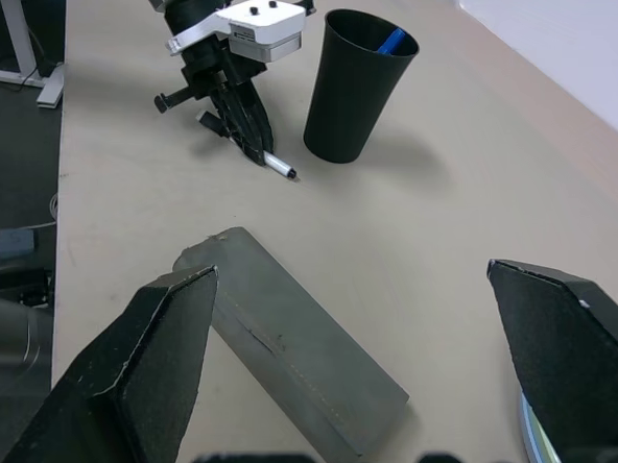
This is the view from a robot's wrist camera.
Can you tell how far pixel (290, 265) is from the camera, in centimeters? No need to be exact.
29 centimeters.

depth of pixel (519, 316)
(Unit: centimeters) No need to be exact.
9 centimeters.

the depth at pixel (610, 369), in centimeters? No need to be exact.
6 centimeters.

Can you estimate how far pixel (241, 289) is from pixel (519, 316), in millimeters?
170 millimeters.

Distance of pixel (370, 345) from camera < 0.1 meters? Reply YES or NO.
NO.

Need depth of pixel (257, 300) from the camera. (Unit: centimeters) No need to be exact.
23 centimeters.

